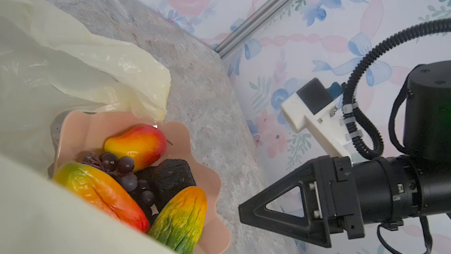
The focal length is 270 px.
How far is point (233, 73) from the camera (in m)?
0.918
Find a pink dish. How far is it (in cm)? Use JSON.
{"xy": [84, 131], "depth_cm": 30.1}
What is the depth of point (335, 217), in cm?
22.5
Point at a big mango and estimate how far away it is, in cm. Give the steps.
Location: (82, 178)
Opposite edges: (62, 165), (147, 219)
Span in the image = √((147 − 62)² + (219 − 165)²) = 101 px
Actual span ≈ 8.6 cm
Distance = focal length × actual span / span in the image = 270 × 8.6 / 101 = 23.0 cm
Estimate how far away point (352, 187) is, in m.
0.222
